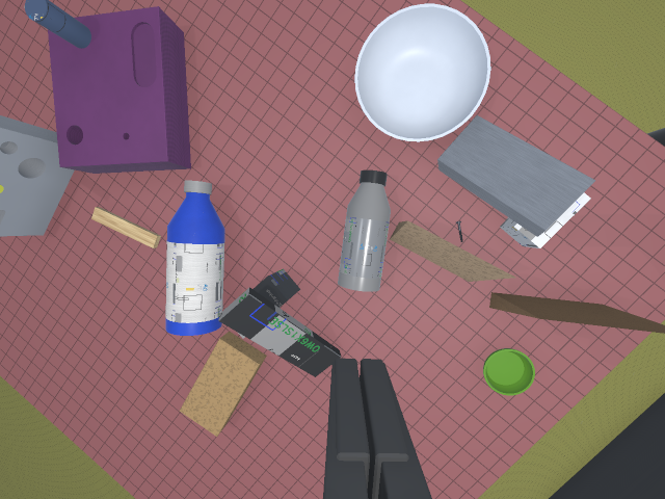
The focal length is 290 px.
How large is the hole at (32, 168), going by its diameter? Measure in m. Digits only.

0.028

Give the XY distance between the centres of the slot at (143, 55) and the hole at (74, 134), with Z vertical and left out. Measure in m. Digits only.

0.128

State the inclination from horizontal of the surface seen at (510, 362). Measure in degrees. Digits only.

0

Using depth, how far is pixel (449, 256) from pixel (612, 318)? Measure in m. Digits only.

0.152

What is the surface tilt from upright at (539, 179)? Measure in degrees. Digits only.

70

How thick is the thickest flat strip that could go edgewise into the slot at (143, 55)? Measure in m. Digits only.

0.029

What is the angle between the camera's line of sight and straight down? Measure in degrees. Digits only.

9

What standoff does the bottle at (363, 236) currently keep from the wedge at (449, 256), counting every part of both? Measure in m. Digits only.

0.007

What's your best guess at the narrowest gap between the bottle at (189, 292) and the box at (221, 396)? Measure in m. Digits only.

0.015

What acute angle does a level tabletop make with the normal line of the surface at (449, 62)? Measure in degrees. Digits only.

59

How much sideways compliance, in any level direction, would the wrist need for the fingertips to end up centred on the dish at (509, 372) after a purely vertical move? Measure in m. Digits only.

0.200

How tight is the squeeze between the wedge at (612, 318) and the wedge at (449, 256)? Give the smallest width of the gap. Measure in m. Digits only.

0.028

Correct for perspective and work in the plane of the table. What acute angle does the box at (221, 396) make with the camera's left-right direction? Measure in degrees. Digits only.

59

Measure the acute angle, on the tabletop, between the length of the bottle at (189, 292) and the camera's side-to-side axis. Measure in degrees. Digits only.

86

